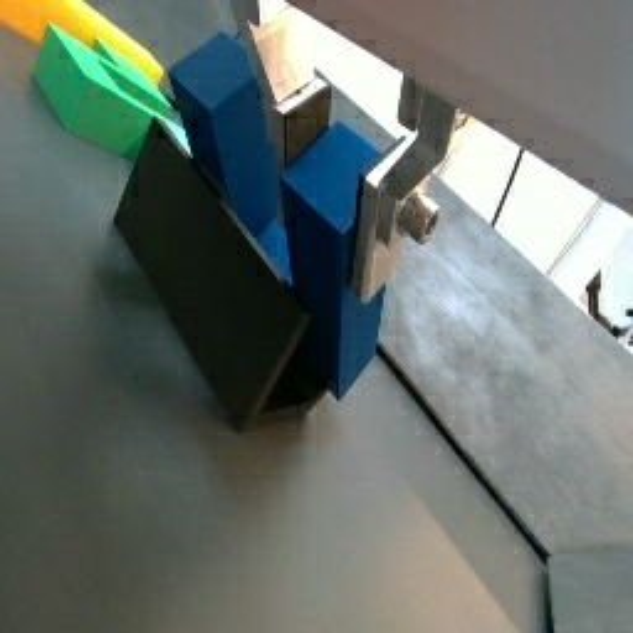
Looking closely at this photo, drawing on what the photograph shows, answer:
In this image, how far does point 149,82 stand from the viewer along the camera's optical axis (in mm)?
345

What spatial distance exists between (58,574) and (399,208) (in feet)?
0.357

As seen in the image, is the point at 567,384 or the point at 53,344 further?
the point at 567,384

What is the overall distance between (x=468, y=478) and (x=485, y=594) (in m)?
0.111

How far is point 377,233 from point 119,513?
94 mm

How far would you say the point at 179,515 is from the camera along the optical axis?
0.118m

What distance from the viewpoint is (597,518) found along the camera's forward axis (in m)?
0.313

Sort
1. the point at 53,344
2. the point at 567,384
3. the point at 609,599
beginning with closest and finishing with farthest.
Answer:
the point at 53,344 → the point at 609,599 → the point at 567,384

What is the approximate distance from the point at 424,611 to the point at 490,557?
0.104m

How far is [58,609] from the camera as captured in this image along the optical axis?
83 mm

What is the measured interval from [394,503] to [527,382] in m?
0.224

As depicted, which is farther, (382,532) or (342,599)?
(382,532)

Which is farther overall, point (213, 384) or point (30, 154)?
point (30, 154)

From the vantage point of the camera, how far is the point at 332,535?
159mm

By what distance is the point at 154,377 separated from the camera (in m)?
0.151

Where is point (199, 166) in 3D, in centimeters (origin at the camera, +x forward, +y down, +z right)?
(18.0, -5.3, -5.1)

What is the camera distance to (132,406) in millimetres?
134

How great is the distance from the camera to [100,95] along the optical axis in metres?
0.248

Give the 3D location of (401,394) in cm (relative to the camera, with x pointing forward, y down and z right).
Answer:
(34.4, 5.0, 8.2)

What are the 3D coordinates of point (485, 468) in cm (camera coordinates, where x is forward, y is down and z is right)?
(32.6, 9.5, 15.0)

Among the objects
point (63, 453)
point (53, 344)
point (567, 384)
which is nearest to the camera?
point (63, 453)

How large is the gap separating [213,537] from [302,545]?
38mm

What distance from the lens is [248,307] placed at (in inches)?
6.30
